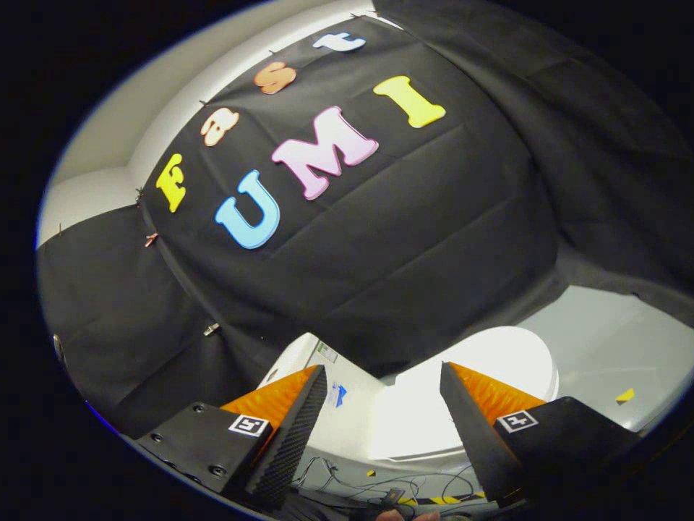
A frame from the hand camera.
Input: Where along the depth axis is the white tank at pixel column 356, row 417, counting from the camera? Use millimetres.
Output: ~485 mm
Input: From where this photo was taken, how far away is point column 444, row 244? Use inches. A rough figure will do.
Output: ~35 in
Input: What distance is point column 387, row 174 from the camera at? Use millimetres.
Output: ~862 mm
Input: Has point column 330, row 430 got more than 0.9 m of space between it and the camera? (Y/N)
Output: N
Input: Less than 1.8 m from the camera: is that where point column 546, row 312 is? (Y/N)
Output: Y
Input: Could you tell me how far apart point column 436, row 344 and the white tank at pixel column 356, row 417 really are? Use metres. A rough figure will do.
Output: ~0.76 m
